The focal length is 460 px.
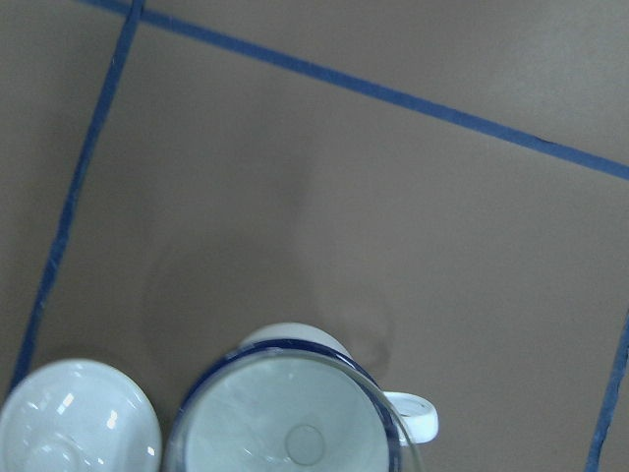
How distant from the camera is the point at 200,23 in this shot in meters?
0.309

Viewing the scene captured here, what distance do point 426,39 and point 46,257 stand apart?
294 mm

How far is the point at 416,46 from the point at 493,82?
0.058 meters

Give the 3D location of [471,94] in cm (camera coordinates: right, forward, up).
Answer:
(10.5, 30.8, 9.7)

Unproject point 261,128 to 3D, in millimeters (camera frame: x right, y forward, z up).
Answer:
(-36, 308, 74)

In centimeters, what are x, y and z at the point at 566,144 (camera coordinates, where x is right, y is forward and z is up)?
(17.0, 30.8, 6.4)

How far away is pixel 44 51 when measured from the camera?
0.308 m

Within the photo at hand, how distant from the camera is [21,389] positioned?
0.962ft

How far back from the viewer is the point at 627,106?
30.9 cm

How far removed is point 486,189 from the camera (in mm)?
307

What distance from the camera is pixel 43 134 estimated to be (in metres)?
0.307

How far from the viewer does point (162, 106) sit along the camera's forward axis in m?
0.308

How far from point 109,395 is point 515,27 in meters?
0.366

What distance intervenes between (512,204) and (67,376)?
315 mm

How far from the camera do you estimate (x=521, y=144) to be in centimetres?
30.8

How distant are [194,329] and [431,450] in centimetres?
17.7

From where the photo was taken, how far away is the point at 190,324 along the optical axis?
305 millimetres

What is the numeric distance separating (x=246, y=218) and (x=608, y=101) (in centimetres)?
25.8
